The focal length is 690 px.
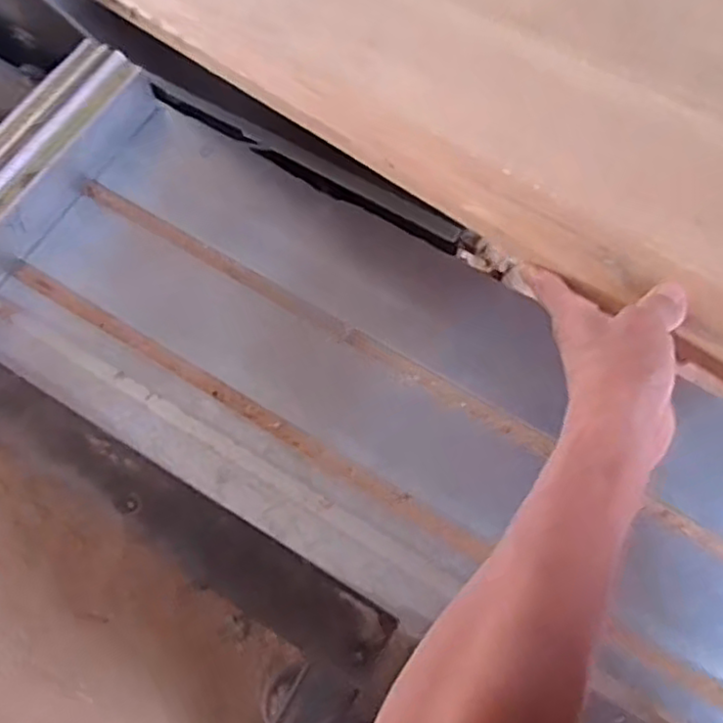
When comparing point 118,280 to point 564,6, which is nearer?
point 564,6

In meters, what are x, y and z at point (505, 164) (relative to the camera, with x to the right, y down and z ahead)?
(0.110, -0.151, 0.516)

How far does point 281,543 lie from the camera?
1.892ft

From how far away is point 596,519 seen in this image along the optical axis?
374mm

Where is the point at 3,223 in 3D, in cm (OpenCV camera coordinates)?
(-31.9, -12.5, 63.1)

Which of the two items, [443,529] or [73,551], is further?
[73,551]

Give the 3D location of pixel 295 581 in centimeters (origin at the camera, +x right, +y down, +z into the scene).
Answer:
(-5.2, 17.9, 57.8)

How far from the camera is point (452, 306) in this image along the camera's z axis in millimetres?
638

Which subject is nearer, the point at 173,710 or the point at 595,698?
the point at 595,698

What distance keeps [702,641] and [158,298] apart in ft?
1.799

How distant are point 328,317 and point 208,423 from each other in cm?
14.3

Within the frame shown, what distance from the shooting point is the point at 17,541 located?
55.90 inches

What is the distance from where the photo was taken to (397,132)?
21.57 inches

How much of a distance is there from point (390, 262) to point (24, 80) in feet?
1.612

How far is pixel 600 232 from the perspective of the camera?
47.8 cm

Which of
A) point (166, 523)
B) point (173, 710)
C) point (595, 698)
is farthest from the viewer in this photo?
point (173, 710)

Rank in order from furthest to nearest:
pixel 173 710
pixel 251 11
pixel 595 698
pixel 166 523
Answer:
1. pixel 173 710
2. pixel 251 11
3. pixel 166 523
4. pixel 595 698

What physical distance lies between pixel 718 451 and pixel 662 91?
0.306 metres

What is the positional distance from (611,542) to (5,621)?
1.344 meters

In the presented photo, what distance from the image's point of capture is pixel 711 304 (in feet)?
1.429

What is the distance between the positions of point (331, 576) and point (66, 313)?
34.3 cm

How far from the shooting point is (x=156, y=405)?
62.1 centimetres

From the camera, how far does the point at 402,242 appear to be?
0.663 m
